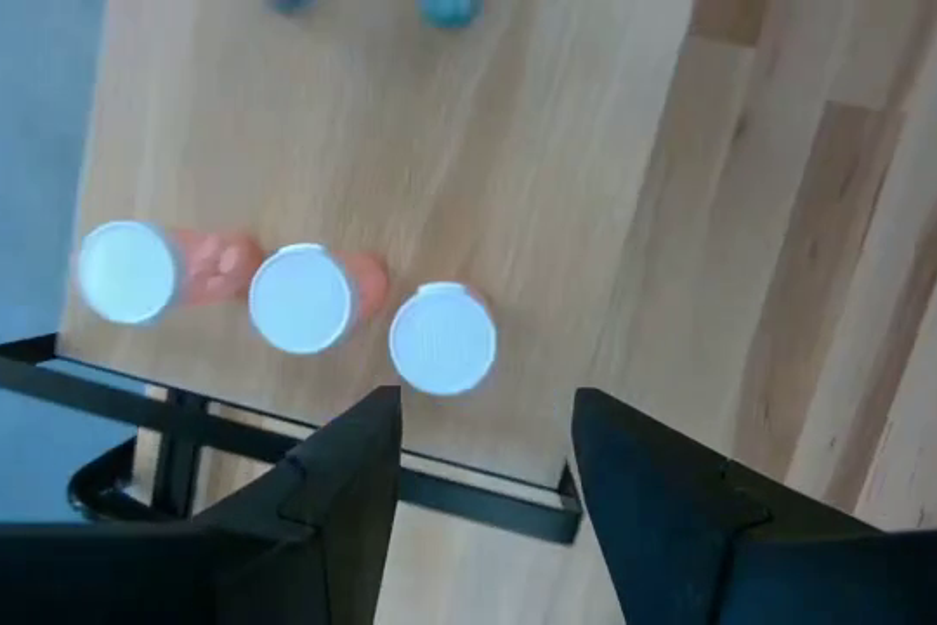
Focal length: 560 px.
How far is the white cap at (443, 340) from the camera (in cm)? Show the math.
True size ≈ 2.6 cm
Edge pixels: (405, 302), (481, 379)
Size in the image = √((481 − 405)² + (379 − 302)²) = 108 px
Depth = focal length × true size ÷ size in the image = 560 × 2.6 ÷ 108 = 13.5 cm
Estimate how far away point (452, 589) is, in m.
0.36
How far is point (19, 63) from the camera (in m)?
1.10
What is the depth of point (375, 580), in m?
0.08
